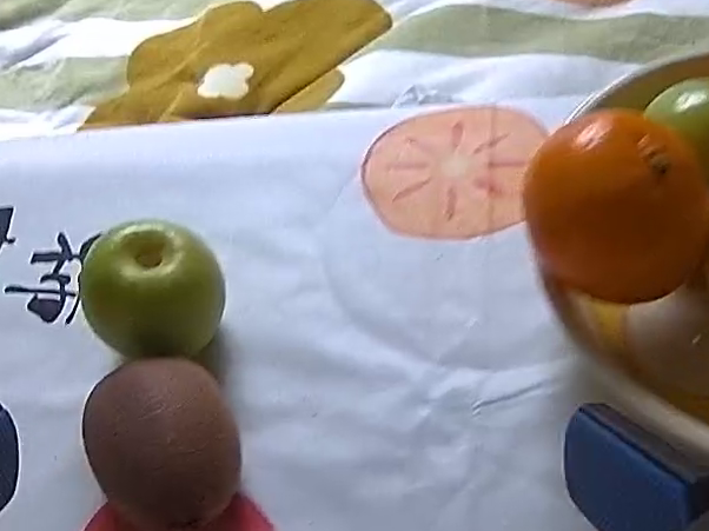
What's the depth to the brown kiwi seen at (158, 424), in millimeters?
266 millimeters.

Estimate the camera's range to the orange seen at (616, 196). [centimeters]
24.0 centimeters.

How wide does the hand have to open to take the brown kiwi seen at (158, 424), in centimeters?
4.8 centimeters.

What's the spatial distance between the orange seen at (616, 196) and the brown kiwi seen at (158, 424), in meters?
0.154 meters.

